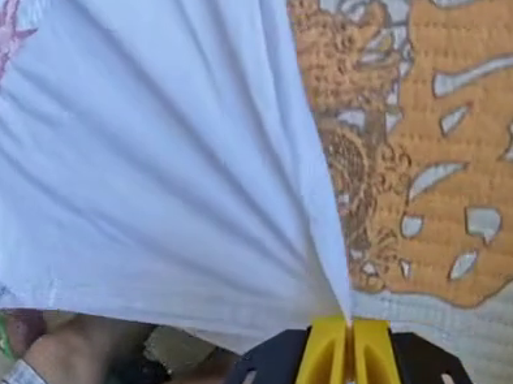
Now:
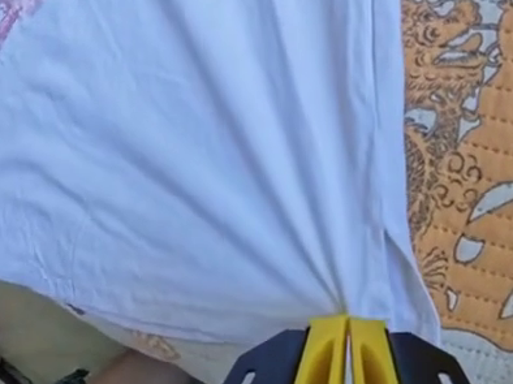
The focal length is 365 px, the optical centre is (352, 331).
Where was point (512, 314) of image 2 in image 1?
[459, 276]
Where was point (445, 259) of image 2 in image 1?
[394, 236]
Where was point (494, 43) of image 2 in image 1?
[405, 39]
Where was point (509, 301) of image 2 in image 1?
[455, 265]
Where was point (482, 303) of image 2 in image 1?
[432, 270]
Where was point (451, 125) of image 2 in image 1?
[378, 121]
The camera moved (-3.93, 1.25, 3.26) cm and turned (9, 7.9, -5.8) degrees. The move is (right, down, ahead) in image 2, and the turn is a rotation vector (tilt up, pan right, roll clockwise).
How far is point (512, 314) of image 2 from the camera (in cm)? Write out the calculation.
Match in image 1: (459, 276)
Lens distortion: too large to triangulate
Depth by eye ~ 14.8 cm
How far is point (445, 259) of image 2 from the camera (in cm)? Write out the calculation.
Match in image 1: (394, 236)
Lens distortion: small
Corrected for the turn = (394, 236) rotated by (-9, -7.9, 5.8) degrees = (349, 298)
Disparity in x = 349 - 445 = -96 px
Pixels from centre = 349 - 352 = -3 px
Depth = (focal length * move right - pixels from centre * move ahead) / disparity = (365 * (-3.93) - (-3) * 3.26) / (-96) = (-1434.45 - (-9.78)) / (-96) = -1424.67 / (-96) = 14.8 cm
